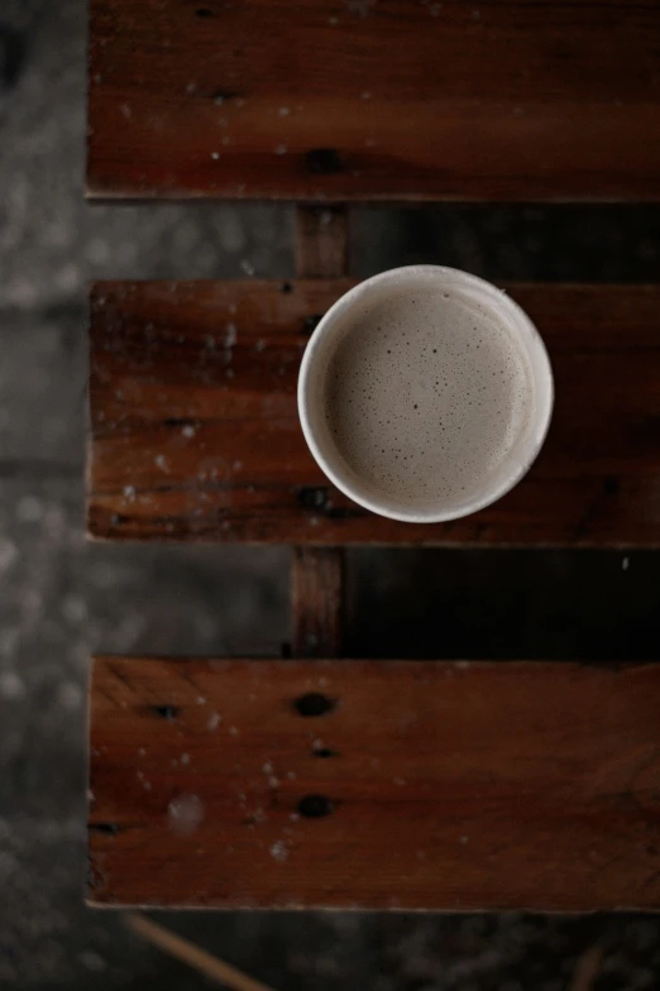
Question: Tell me the distance between pixel x=10, y=230 and the cup rim near x=340, y=312. Give it in cm. A rough figure will do.
Answer: 26 cm

Question: Estimate the true distance between pixel x=229, y=704 and the white ceramic cup near x=339, y=331. Give it in cm. A rough figure will do.
Answer: 14 cm

Question: distance from camera to the cup rim near x=340, y=312, in cm? A rough figure will do.
Answer: 47 cm

Question: pixel x=5, y=242 vs the white ceramic cup near x=339, y=331, which is further away
Answer: pixel x=5, y=242

Question: Can you tell how far pixel x=10, y=230 is from the camera, in cm? A rough figure will do.
Answer: 67 cm

